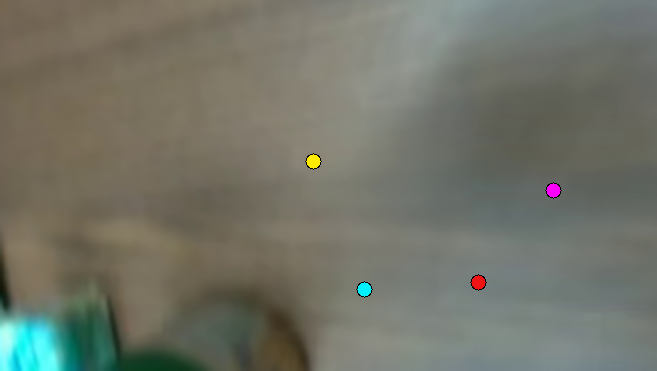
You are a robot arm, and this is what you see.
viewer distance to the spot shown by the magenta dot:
0.283 m.
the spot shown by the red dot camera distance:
0.298 m.
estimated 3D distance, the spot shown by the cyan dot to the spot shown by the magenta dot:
0.083 m.
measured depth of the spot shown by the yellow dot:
0.309 m.
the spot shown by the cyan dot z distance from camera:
0.313 m.
